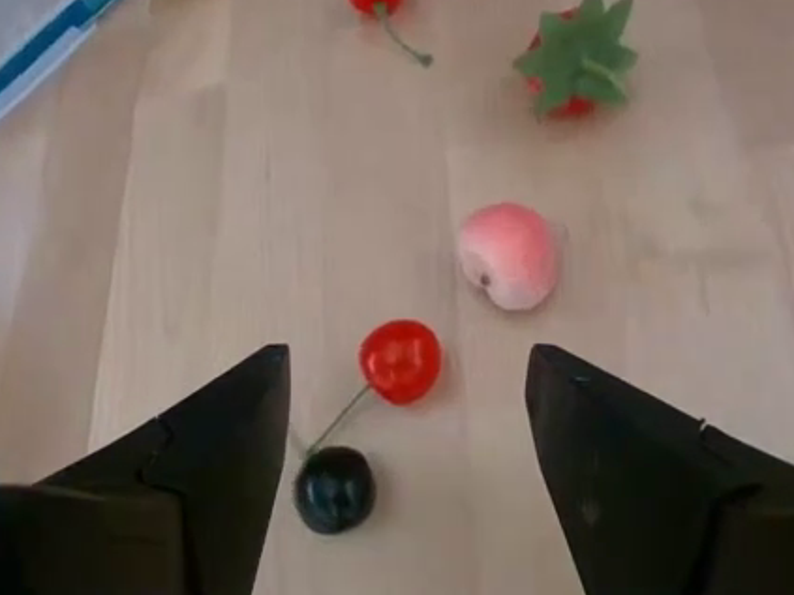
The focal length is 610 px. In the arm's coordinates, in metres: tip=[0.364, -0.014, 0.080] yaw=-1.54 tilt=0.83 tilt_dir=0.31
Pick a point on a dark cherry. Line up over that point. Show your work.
Dark cherry: pixel (333, 487)
Going straight down, the gripper lands at: (473, 450)
Offset right in the image ≈ -0.039 m
Offset up in the image ≈ -0.012 m
Image right, in the arm's axes = (cos(yaw), sin(yaw)) = (cos(-1.54), sin(-1.54)) = (0.031, -1.000)
Image up, in the arm's axes = (-sin(yaw), cos(yaw)) = (1.000, 0.031)
Move = offset right × image right + offset up × image up = -0.039 × (0.031, -1.000) + (-0.012) × (1.000, 0.031) = (-0.013, 0.039) m
New position = tip + move = (0.364, -0.014) + (-0.013, 0.039) = (0.351, 0.025) m
Distance to move = √((-0.013)² + 0.039²) = 0.041 m
Lined up before the move (within 0.02 m)? 0.041 ≥ 0.02, so no
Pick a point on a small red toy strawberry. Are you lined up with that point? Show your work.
Small red toy strawberry: pixel (573, 64)
Going straight down, the gripper lands at: (473, 450)
Offset right in the image ≈ 0.044 m
Offset up in the image ≈ 0.112 m
Image right, in the arm's axes = (cos(yaw), sin(yaw)) = (cos(-1.54), sin(-1.54)) = (0.031, -1.000)
Image up, in the arm's axes = (-sin(yaw), cos(yaw)) = (1.000, 0.031)
Move = offset right × image right + offset up × image up = 0.044 × (0.031, -1.000) + 0.112 × (1.000, 0.031) = (0.113, -0.041) m
New position = tip + move = (0.364, -0.014) + (0.113, -0.041) = (0.477, -0.055) m
Distance to move = √(0.113² + (-0.041)²) = 0.120 m
Lined up (within 0.02 m)? 0.120 ≥ 0.02, so no
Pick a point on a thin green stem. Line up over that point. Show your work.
Thin green stem: pixel (423, 59)
Going straight down, the gripper lands at: (473, 450)
Offset right in the image ≈ -0.007 m
Offset up in the image ≈ 0.151 m
Image right, in the arm's axes = (cos(yaw), sin(yaw)) = (cos(-1.54), sin(-1.54)) = (0.031, -1.000)
Image up, in the arm's axes = (-sin(yaw), cos(yaw)) = (1.000, 0.031)
Move = offset right × image right + offset up × image up = -0.007 × (0.031, -1.000) + 0.151 × (1.000, 0.031) = (0.151, 0.012) m
New position = tip + move = (0.364, -0.014) + (0.151, 0.012) = (0.515, -0.002) m
Distance to move = √(0.151² + 0.012²) = 0.151 m
Lined up before the move (within 0.02 m)? 0.151 ≥ 0.02, so no
